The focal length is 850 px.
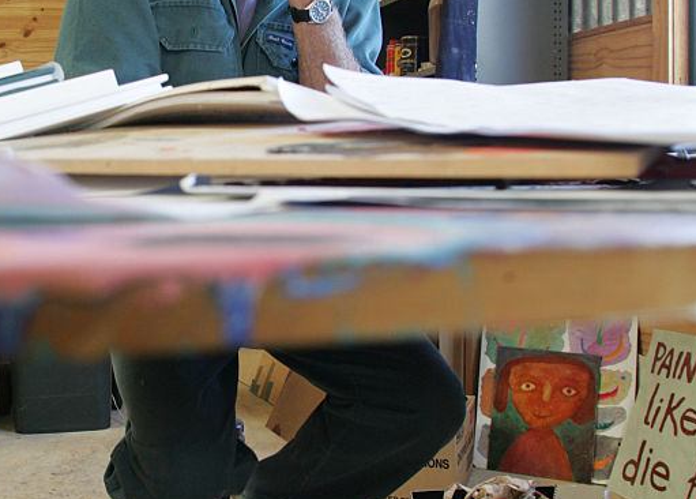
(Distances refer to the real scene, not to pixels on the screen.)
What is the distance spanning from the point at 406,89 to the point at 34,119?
0.23 m

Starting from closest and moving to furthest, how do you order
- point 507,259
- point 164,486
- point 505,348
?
1. point 507,259
2. point 164,486
3. point 505,348

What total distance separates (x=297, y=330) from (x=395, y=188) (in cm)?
14

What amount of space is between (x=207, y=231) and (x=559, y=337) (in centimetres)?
225

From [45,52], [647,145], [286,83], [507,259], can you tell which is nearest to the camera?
[507,259]

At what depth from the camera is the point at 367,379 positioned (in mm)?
1181

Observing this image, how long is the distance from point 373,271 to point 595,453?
7.14ft

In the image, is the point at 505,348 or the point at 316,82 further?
the point at 505,348

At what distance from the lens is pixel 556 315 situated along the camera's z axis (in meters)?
0.23

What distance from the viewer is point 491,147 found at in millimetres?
384

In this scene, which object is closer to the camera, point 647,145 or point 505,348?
point 647,145

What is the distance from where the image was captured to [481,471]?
226 centimetres

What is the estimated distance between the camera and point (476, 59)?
283cm

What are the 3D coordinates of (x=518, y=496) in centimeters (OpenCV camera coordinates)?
(32, 48, 173)

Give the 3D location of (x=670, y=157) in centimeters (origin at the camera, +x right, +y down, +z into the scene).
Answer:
(18, -5, 52)

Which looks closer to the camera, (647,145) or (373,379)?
(647,145)

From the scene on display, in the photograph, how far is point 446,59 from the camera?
2.84 meters

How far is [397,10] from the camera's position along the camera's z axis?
3749 mm

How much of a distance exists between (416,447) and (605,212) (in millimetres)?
945

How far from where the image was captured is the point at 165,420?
1105 mm

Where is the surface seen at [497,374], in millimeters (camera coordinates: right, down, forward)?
(396, 333, 2377)

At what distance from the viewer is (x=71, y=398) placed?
282 centimetres

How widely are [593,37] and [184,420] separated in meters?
2.15
